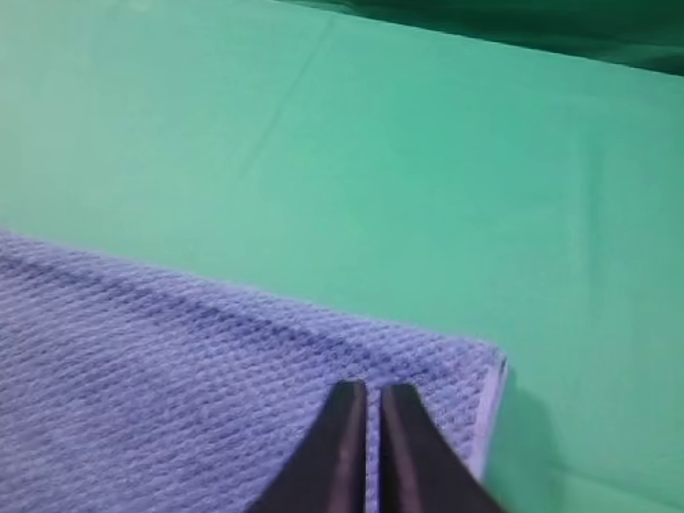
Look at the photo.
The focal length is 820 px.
Estimate the true distance between the towel at 140,378 and the spot at 367,280. Report lengths in mm.
Answer: A string stretched from the towel at 140,378 to the spot at 367,280 would measure 158 mm.
Estimate how far from the lens the towel at 140,378 is. Report lengths in mm.
Answer: The distance from the camera to the towel at 140,378 is 489 mm.
Let me know the depth of the spot at 437,365. Report lengths in mm.
Answer: In this image, the depth of the spot at 437,365 is roughly 470 mm.
What distance is the spot at 306,297 from the camera at, in mm?
Answer: Seen from the camera, the spot at 306,297 lies at a depth of 543 mm.
Camera-to-spot at 457,53 range, in mm?
Answer: Along the camera's viewing axis, the spot at 457,53 is 694 mm out.
Check which of the spot at 369,136 and the spot at 367,280 is farther from the camera.
Answer: Between the spot at 369,136 and the spot at 367,280, the greater distance from the camera belongs to the spot at 369,136.
